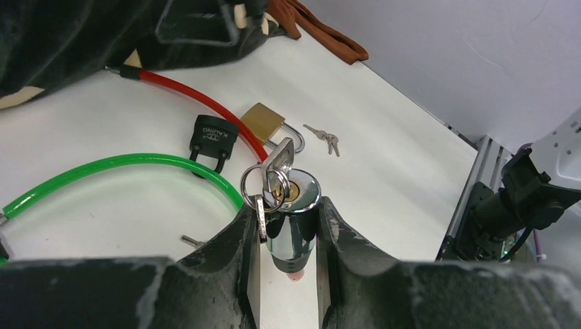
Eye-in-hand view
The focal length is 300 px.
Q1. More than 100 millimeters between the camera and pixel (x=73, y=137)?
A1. Yes

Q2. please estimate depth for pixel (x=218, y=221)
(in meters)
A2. Approximately 0.34 meters.

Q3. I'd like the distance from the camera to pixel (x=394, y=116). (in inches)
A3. Looks like 24 inches.

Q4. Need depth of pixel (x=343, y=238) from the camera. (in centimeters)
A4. About 9 centimeters from the camera.

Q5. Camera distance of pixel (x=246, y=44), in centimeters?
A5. 54 centimeters from the camera.

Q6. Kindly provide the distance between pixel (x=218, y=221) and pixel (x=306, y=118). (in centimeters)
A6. Straight line: 25 centimeters.

